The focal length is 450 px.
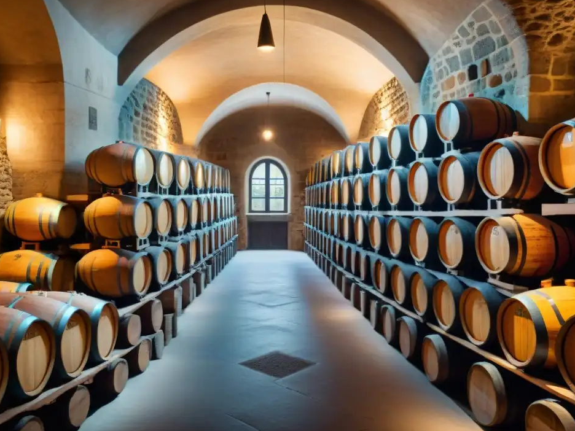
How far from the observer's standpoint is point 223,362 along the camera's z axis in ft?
13.1

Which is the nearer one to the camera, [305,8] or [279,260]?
[305,8]

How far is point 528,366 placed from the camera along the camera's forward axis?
2376mm

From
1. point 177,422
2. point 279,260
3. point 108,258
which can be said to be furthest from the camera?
point 279,260

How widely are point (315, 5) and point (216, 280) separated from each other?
16.6 ft

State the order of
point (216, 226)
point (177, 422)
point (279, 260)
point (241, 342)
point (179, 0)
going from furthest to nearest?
point (279, 260) → point (216, 226) → point (179, 0) → point (241, 342) → point (177, 422)

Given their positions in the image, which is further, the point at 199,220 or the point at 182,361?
the point at 199,220

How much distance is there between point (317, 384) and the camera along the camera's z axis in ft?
11.5

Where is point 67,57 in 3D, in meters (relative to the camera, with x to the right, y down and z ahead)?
(-2.33, -1.67, 4.81)

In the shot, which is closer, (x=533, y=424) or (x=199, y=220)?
(x=533, y=424)

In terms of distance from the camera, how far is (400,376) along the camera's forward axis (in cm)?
373

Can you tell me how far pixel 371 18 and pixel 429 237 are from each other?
3857mm

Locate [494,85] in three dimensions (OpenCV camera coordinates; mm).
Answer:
(1969, -1243, 4363)

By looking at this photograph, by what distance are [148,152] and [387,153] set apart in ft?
8.84

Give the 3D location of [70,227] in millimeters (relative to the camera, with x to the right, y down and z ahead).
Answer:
(-2095, 117, 4378)

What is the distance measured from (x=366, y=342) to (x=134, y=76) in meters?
4.69

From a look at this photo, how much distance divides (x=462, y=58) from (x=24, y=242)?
4881mm

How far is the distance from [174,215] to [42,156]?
4.96ft

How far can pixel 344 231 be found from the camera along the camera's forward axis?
6.78 metres

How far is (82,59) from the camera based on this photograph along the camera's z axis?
5.14 metres

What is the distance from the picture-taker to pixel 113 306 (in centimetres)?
321

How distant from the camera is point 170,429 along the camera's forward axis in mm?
2758

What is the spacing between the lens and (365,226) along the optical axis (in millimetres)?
5747
